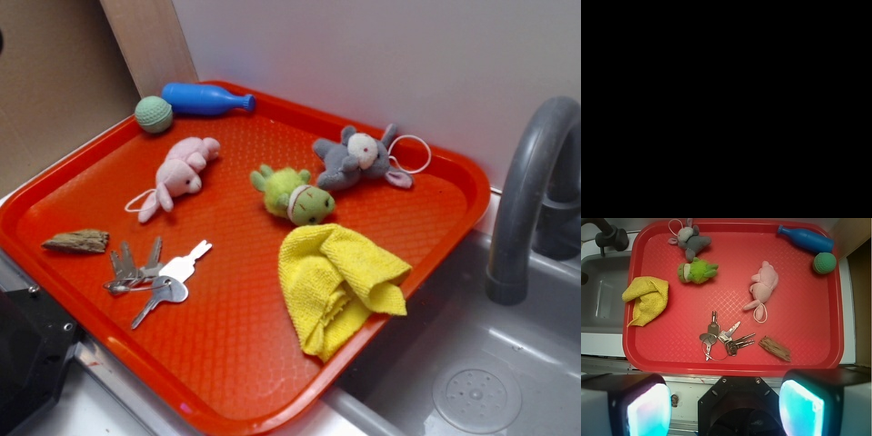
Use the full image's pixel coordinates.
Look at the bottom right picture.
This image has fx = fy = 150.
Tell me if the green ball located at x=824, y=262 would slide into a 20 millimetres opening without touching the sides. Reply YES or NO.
NO

